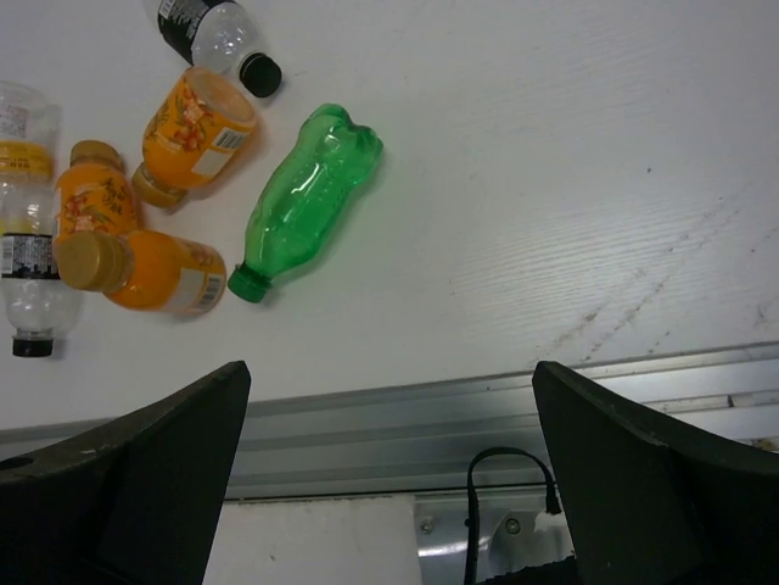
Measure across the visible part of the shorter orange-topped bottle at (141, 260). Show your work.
True span ~ 5.6 cm
Opposite edges: (137, 308), (144, 230)
Span in the image = sqrt((144 - 137)**2 + (308 - 230)**2) = 78 px
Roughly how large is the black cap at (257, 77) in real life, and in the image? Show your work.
True span ~ 3.0 cm
Opposite edges: (247, 88), (274, 61)
Span in the image = sqrt((274 - 247)**2 + (88 - 61)**2) = 38 px
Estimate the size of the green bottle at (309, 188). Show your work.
True span ~ 15.0 cm
Opposite edges: (237, 295), (353, 125)
Span in the image = sqrt((353 - 237)**2 + (295 - 125)**2) = 206 px
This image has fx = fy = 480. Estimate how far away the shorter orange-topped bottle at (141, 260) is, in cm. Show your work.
Depth = focal length * true span / span in the image = 480 * 5.6 / 78 = 34.5 cm
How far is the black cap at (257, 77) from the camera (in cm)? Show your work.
Depth = focal length * true span / span in the image = 480 * 3.0 / 38 = 37.9 cm
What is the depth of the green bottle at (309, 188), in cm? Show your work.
Depth = focal length * true span / span in the image = 480 * 15.0 / 206 = 35.0 cm
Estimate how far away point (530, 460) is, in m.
0.33
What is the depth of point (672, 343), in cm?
30.4
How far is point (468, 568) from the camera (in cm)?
31.3
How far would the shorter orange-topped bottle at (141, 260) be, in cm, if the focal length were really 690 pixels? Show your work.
Depth = focal length * true span / span in the image = 690 * 5.6 / 78 = 49.5 cm
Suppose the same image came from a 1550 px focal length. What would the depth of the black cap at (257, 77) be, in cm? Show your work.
Depth = focal length * true span / span in the image = 1550 * 3.0 / 38 = 122.4 cm
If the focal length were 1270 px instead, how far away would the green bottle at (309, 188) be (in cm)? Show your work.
Depth = focal length * true span / span in the image = 1270 * 15.0 / 206 = 92.5 cm
